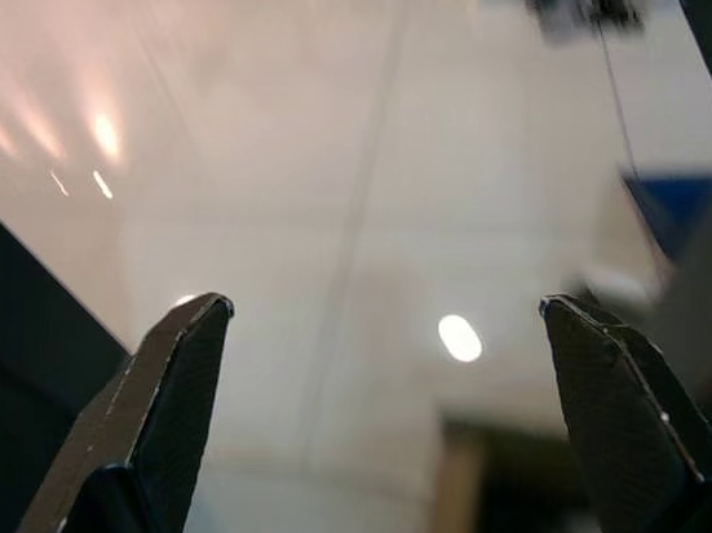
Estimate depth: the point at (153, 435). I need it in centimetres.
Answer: Approximately 7.1 cm.
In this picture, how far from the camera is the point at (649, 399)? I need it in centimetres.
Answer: The depth is 7.3 cm.
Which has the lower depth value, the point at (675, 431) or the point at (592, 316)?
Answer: Closer: the point at (675, 431)
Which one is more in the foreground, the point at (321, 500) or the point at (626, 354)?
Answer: Going with the point at (626, 354).
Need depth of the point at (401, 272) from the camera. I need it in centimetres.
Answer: 88.0 cm, roughly.
